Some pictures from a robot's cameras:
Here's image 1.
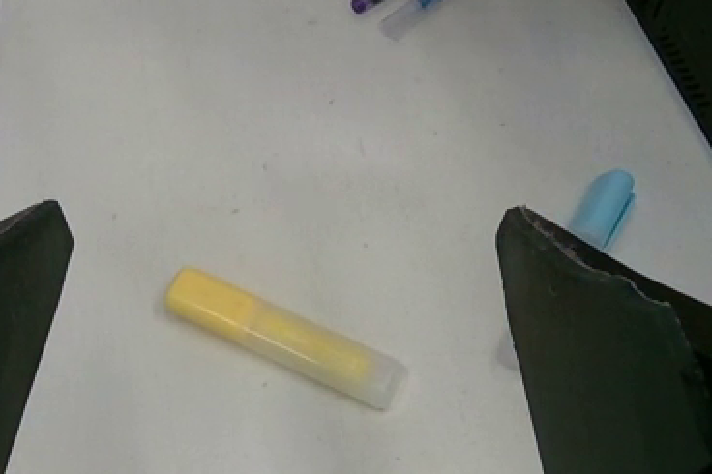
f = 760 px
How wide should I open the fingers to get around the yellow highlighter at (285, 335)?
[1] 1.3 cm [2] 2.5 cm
2
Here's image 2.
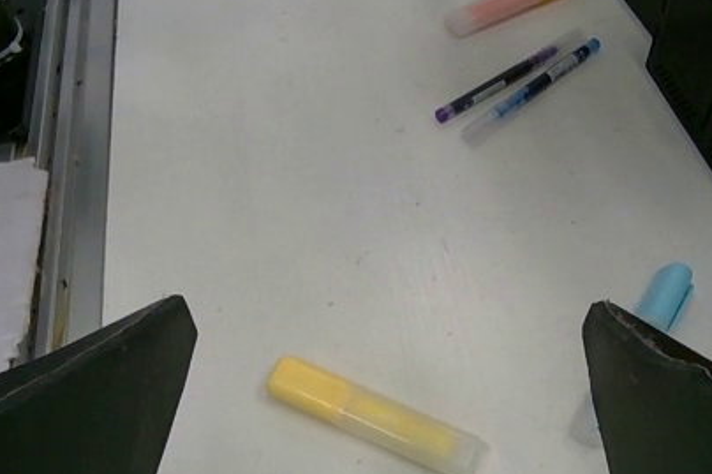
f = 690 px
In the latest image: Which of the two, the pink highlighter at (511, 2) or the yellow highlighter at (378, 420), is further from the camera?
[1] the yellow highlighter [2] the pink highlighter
2
